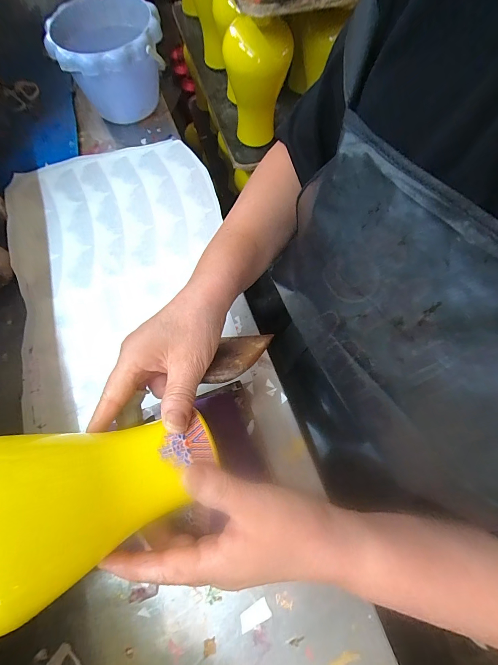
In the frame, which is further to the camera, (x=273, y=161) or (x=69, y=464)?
(x=273, y=161)

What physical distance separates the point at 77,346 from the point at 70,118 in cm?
42.2

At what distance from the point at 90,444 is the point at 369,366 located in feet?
0.674

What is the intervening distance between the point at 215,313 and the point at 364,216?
12.6cm

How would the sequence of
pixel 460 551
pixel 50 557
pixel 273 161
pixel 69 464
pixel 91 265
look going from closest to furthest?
pixel 50 557
pixel 69 464
pixel 460 551
pixel 273 161
pixel 91 265

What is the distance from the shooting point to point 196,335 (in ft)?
0.805

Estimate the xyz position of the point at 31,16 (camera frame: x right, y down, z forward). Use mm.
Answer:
(-391, -567, 543)

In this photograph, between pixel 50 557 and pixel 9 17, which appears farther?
pixel 9 17

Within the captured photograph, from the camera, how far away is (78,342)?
1.244 feet

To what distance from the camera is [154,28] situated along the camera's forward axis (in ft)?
1.423

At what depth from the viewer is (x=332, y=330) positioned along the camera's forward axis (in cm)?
25.1

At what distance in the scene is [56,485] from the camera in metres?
0.199

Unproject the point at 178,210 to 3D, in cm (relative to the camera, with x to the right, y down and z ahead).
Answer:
(-10.2, -17.4, 44.7)

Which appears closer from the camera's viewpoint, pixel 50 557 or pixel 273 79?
pixel 50 557

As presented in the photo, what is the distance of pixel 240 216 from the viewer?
30.5 cm

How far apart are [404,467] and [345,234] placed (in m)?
0.176

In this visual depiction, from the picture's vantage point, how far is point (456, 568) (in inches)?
9.09

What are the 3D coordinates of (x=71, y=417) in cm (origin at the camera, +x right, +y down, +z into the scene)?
(-19.9, 9.3, 34.9)

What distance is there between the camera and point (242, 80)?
18.89 inches

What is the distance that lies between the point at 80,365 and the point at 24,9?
659mm

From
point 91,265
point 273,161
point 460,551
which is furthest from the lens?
point 91,265

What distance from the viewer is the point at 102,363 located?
370mm

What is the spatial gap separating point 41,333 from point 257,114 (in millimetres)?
487
